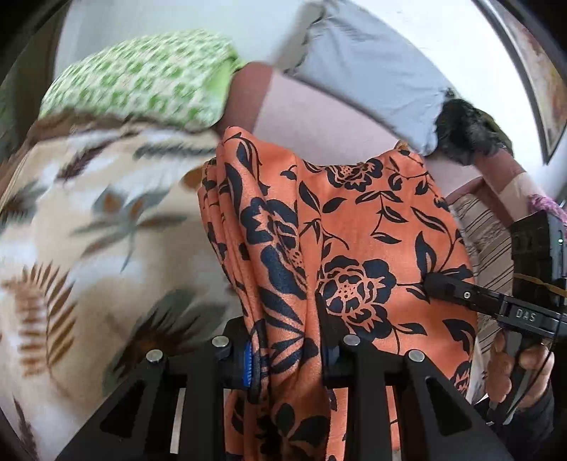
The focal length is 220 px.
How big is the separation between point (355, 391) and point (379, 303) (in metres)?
0.097

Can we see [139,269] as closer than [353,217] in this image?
No

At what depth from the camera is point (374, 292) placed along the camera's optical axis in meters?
0.141

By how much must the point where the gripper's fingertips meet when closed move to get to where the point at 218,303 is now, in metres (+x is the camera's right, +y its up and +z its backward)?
(-0.076, -0.037, -0.117)

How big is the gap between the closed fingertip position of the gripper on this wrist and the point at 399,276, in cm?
8.4

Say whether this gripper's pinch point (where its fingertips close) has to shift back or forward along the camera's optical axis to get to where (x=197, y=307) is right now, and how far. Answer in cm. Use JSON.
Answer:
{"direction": "forward", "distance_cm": 10.1}

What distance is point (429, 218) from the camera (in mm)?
151

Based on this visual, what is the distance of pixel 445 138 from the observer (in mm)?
669

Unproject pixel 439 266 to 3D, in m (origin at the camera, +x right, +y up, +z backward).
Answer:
(0.123, -0.018, -0.137)

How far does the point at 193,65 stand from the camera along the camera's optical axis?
0.319 meters

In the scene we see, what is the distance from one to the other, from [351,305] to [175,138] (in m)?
0.450

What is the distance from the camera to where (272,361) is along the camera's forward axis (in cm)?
7.7

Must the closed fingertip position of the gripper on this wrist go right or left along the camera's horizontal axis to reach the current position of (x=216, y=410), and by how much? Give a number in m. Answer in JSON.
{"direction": "left", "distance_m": 0.019}

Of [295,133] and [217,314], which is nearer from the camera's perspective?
[217,314]

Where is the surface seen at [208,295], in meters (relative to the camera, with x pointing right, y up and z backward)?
(-0.089, -0.063, -0.247)

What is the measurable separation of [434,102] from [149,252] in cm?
100.1

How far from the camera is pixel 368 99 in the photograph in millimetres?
548

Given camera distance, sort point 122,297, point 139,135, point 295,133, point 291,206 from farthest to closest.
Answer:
point 295,133 → point 139,135 → point 122,297 → point 291,206

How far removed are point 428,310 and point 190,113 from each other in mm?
487

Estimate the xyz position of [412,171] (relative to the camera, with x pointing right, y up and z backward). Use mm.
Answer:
(126, 70, -176)

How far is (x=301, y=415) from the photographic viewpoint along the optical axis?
6.3cm

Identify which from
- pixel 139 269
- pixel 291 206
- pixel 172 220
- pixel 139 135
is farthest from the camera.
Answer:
pixel 139 135

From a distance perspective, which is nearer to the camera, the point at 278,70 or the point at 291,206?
the point at 291,206

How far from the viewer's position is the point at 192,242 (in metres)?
0.281

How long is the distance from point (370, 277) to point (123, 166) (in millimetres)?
410

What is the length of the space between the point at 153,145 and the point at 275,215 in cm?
39.6

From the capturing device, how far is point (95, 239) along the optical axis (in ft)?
0.686
